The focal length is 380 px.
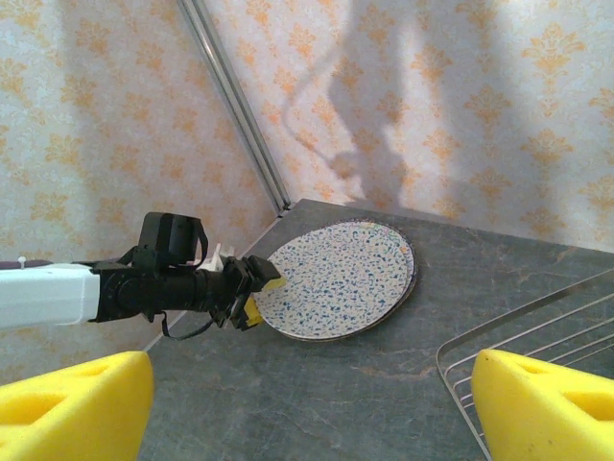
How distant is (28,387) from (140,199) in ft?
2.227

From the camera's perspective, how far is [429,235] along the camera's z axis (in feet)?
2.174

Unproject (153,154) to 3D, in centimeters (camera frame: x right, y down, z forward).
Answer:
(-29.4, -13.6, 69.5)

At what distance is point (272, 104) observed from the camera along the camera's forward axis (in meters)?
0.753

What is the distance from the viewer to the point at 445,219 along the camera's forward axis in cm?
66.8

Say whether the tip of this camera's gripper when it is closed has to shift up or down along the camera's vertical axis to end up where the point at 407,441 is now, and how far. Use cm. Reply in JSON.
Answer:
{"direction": "down", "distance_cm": 20.6}

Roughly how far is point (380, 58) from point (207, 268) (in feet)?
1.318

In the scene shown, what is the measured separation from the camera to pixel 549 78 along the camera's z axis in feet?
1.423

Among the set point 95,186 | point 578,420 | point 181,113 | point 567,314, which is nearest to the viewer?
point 578,420

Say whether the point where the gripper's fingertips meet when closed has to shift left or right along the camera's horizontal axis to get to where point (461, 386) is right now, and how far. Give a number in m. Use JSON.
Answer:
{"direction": "right", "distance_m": 0.181}

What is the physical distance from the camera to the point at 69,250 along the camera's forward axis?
0.619m

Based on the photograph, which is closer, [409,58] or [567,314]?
[567,314]

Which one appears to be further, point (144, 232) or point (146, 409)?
point (144, 232)

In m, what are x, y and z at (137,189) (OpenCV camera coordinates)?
(-0.318, -0.069, 0.685)

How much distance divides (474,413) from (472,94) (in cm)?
39.8

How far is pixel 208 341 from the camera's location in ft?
2.096

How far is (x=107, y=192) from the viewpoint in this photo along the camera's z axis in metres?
0.648

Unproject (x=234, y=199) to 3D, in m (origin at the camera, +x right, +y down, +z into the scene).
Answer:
(-0.173, -0.063, 0.849)

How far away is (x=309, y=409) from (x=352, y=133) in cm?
45.4

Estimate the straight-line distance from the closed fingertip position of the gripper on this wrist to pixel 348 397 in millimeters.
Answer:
433

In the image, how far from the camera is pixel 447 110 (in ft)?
1.763

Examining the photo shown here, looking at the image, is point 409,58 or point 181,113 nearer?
point 409,58

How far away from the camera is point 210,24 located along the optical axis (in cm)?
70.5

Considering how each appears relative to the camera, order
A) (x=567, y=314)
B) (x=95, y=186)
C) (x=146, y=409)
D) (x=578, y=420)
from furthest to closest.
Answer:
(x=95, y=186), (x=567, y=314), (x=146, y=409), (x=578, y=420)

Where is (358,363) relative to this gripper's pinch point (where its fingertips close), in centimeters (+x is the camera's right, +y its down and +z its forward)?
(6.5, 15.2, 42.2)

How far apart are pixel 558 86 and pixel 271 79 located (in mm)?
474

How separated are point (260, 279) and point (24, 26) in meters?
0.491
